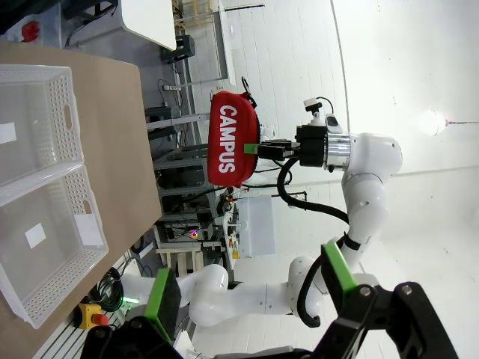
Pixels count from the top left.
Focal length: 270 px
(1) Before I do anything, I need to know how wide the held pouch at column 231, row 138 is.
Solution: Roughly 0.109 m
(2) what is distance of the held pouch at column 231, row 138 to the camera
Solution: Roughly 0.579 m
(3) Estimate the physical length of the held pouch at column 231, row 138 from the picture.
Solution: Roughly 0.207 m
